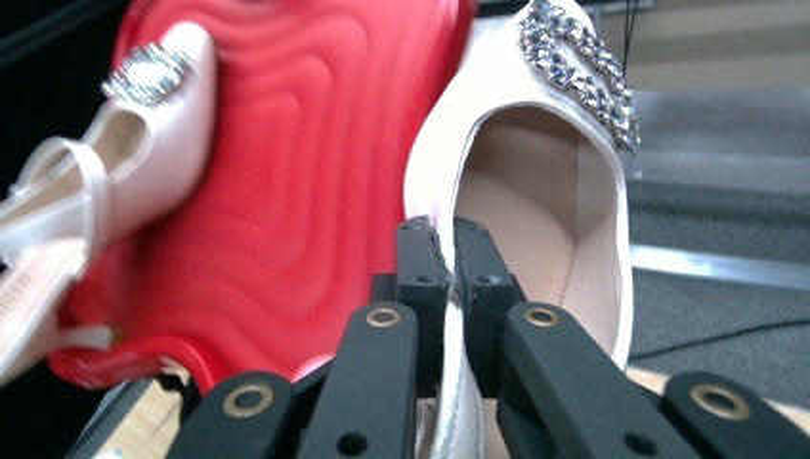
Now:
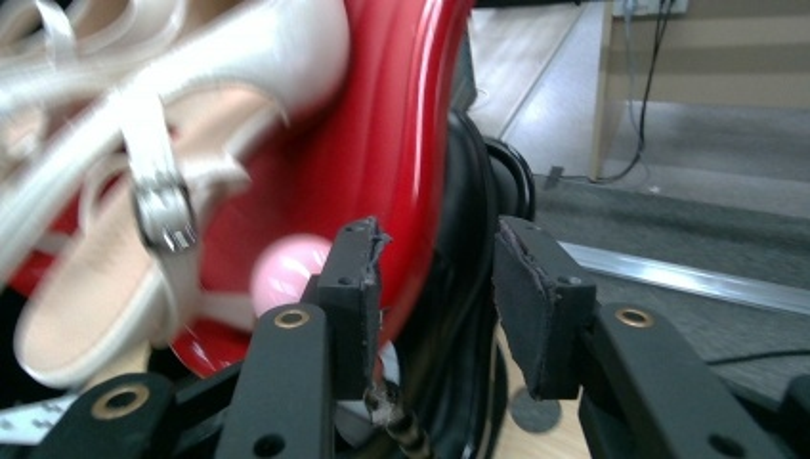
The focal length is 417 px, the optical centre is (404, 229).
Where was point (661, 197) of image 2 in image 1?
[645, 182]
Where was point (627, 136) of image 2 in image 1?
hidden
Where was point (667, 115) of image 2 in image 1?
[645, 101]
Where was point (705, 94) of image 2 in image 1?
[678, 82]
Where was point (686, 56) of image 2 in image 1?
[657, 47]
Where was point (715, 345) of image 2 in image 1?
[705, 324]
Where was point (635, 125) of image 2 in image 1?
hidden
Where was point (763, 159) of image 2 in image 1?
[739, 137]
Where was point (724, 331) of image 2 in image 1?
[714, 310]
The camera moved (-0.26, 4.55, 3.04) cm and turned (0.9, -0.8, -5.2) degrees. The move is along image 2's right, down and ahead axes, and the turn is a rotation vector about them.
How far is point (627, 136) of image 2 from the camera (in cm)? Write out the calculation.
In image 1: hidden, so can't triangulate
Depth ≈ 170.8 cm
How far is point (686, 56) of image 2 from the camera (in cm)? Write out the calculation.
In image 1: (657, 47)
Lens distortion: small
With the camera's turn undone = (657, 47) rotated by (-0.9, 0.8, 5.2) degrees = (679, 77)
Shift in y = 77 - 56 = 21 px
Pixels from centre = 77 - 229 = -152 px
Depth = (focal length · move down - pixels from centre · move ahead) / shift = (417 · 4.55 - (-152) · 3.04) / 21 = (1897.35 - (-462.08)) / 21 = 2359.43 / 21 = 112.4 cm
